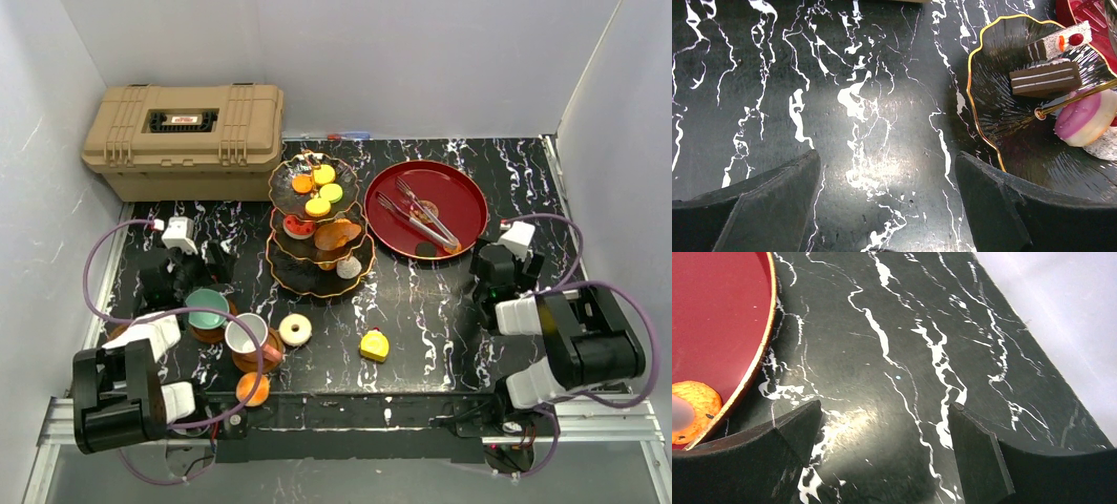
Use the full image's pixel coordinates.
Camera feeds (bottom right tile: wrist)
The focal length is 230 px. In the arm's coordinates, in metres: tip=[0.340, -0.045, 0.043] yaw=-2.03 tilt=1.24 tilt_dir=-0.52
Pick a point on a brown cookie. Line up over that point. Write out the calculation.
Brown cookie: pixel (690, 407)
Where the gripper would land: (878, 417)
Offset right in the image: about -0.121 m
Offset up in the image: about -0.001 m
Image right, in the arm's axes = (cos(yaw), sin(yaw)) = (cos(-2.03), sin(-2.03)) = (-0.443, -0.896)
Image up, in the arm's axes = (-sin(yaw), cos(yaw)) = (0.896, -0.443)
Move = offset right * image right + offset up * image up = -0.121 * (-0.443, -0.896) + (-0.001) * (0.896, -0.443) = (0.053, 0.109) m
New position = tip + move = (0.340, -0.045) + (0.053, 0.109) = (0.393, 0.064) m
Distance to move = sqrt(0.053^2 + 0.109^2) = 0.121 m
Lined up before moving (within 0.02 m)? 0.121 >= 0.02, so no
